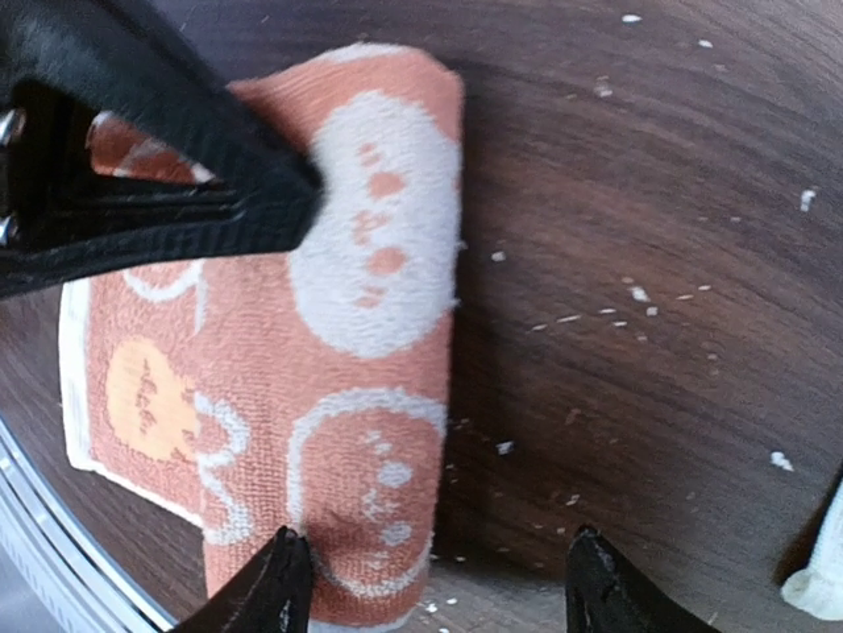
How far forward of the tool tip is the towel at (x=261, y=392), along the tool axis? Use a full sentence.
The forward distance from the fingertips along the tool axis to the towel at (x=261, y=392) is 1.5 centimetres.
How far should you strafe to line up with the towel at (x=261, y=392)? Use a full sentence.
The left/right gap between the gripper fingers and the towel at (x=261, y=392) measures 3.8 centimetres to the left.
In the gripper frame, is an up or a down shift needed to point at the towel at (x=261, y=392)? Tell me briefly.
Move the gripper up.
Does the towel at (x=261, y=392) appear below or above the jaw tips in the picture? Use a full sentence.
In the picture, the towel at (x=261, y=392) is above the jaw tips.
